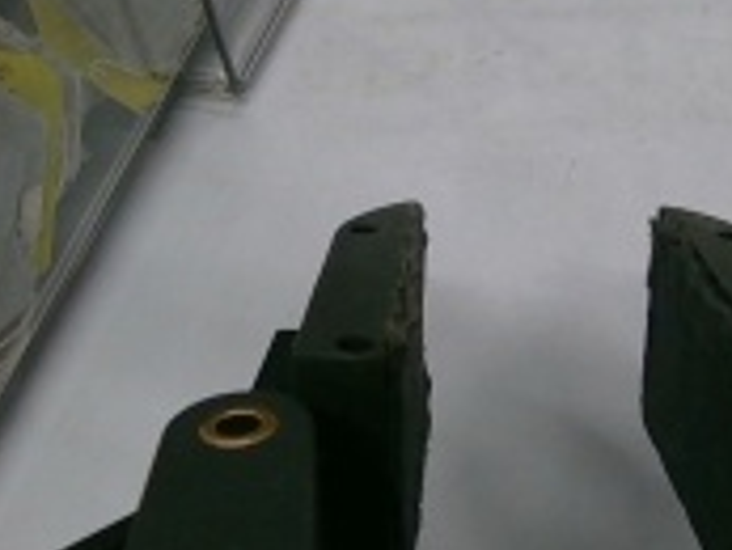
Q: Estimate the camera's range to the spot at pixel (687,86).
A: 0.150 m.
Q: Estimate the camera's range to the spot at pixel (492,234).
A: 0.139 m.
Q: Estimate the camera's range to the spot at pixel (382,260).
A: 0.086 m.
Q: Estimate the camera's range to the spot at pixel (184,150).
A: 0.156 m.
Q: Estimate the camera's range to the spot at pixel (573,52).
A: 0.158 m.
